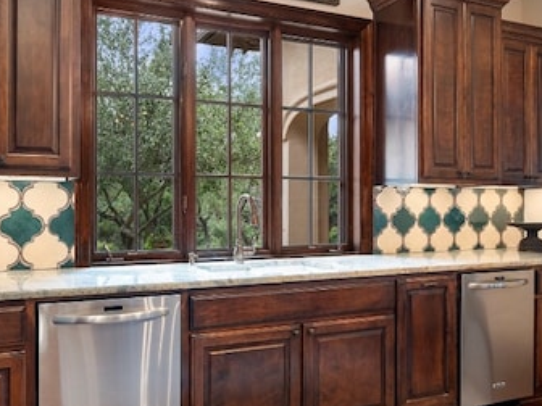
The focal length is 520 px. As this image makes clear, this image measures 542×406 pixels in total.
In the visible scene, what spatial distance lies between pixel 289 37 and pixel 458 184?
145 cm

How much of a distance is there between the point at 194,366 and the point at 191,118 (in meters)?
1.42

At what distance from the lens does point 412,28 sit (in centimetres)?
344

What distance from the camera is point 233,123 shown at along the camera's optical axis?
3.24m

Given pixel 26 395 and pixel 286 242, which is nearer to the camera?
pixel 26 395

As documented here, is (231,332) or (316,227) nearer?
(231,332)

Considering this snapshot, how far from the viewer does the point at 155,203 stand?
2972mm

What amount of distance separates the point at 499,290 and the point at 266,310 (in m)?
1.57

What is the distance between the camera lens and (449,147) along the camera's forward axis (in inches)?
139

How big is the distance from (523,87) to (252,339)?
2785mm

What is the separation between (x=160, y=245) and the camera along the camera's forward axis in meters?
2.97

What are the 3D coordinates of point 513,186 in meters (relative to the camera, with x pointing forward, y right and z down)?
(4.09, 1.71, -0.12)

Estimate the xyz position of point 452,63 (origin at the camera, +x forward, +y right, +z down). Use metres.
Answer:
(3.52, 1.11, -0.88)

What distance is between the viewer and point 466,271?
3.26 metres

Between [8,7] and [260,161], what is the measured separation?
5.59ft

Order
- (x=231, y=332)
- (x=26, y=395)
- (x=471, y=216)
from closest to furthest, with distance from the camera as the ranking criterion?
(x=26, y=395) < (x=231, y=332) < (x=471, y=216)

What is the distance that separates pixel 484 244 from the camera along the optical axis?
14.2 ft

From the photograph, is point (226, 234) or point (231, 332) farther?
point (226, 234)

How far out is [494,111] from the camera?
372 centimetres

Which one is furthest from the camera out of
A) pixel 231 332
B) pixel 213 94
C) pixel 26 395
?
pixel 213 94

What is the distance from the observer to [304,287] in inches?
105

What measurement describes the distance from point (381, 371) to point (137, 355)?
4.59 ft

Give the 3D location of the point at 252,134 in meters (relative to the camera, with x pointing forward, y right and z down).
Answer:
(3.31, -0.13, -0.43)
